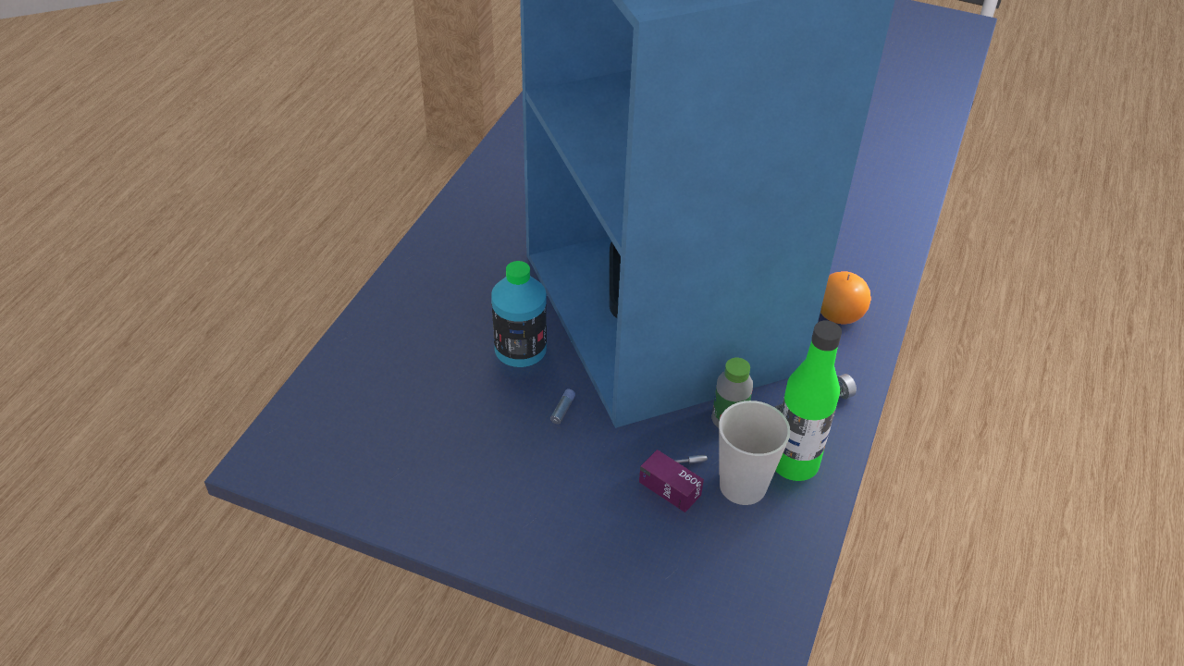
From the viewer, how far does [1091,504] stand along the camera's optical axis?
2336 mm

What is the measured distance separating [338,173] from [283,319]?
1.882 feet

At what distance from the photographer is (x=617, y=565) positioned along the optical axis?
1.255 meters

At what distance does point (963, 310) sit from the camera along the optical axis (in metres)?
2.739

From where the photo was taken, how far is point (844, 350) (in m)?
1.499

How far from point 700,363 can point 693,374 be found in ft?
0.063

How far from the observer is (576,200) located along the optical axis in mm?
1561

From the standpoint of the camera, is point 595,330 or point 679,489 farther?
point 595,330

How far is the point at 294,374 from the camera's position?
4.743 feet

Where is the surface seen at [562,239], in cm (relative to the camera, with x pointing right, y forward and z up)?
(-4.2, 160.3, 13.6)

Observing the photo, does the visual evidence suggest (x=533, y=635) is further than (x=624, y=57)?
Yes

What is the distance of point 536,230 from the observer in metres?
1.573

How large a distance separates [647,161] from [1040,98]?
2.704 metres

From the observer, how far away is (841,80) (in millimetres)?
1126

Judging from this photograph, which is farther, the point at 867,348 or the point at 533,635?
the point at 533,635

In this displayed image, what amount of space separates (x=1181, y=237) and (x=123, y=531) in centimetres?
270.2

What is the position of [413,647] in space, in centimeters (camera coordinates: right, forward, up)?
(-33.3, 207.2, -58.8)
